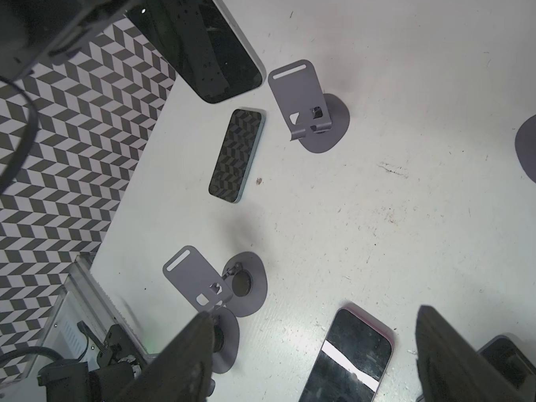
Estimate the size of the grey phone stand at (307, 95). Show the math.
Real size ≈ 12.8 cm
Edge pixels: (294, 62), (329, 149)
Size in the image = √((329 − 294)² + (149 − 62)²) = 94 px
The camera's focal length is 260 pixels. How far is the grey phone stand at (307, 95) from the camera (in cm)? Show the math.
Depth = focal length × real size ÷ size in the image = 260 × 12.8 ÷ 94 = 35.4 cm
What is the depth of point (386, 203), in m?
0.33
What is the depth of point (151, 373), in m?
0.06
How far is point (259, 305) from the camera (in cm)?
37.0
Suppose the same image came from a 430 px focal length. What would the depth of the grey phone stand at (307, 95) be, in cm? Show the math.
Depth = focal length × real size ÷ size in the image = 430 × 12.8 ÷ 94 = 58.6 cm
